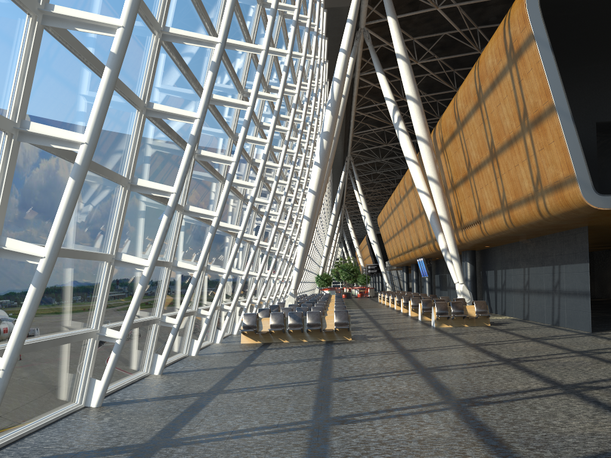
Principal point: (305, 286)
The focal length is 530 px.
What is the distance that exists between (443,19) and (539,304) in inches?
847

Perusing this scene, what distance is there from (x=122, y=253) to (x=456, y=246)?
17378mm

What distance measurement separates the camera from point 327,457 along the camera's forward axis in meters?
5.09

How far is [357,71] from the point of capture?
32.0 meters

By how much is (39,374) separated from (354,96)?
33883mm

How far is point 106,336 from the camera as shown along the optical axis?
7613mm

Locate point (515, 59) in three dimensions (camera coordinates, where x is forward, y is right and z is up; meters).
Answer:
(12.54, 5.00, 5.39)

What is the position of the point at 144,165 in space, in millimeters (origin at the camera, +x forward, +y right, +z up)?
(8217, -2512, 1885)

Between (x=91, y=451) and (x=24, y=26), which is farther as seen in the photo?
(x=91, y=451)

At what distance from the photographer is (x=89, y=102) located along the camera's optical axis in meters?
6.24

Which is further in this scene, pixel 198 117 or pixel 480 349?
pixel 480 349

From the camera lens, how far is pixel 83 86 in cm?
604

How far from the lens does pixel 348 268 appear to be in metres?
55.3

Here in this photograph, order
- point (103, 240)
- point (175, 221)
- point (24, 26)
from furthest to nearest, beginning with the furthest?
point (175, 221)
point (103, 240)
point (24, 26)

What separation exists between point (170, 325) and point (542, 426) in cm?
701

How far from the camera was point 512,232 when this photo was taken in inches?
659

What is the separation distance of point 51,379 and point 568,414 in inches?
254

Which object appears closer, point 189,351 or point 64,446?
point 64,446

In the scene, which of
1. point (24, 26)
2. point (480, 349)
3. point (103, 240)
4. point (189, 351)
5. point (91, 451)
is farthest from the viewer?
point (189, 351)

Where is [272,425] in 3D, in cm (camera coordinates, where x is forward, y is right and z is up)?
(631, -40, -167)

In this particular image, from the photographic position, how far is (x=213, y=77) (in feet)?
24.7

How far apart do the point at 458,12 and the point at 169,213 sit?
99.8 feet

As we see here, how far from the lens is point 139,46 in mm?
7182
